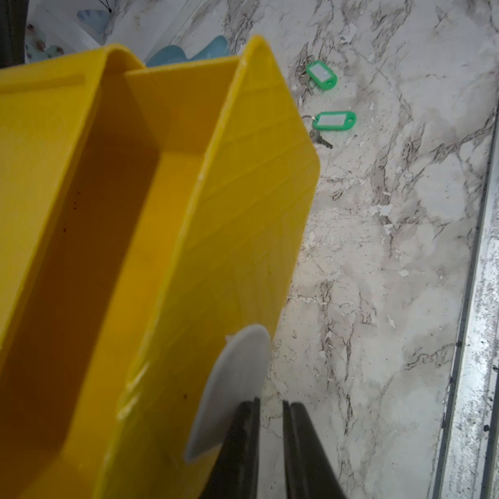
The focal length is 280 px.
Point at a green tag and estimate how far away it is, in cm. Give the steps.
Pixel: (334, 120)
Edges: (312, 120), (356, 120)
Apparent size = 356 - 312 = 44 px
True size: about 4.7 cm
Distance = focal length * true size / apparent size = 280 * 4.7 / 44 = 29.9 cm
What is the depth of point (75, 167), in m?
0.104
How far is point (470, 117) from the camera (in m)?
0.255
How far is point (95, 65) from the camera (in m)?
0.106
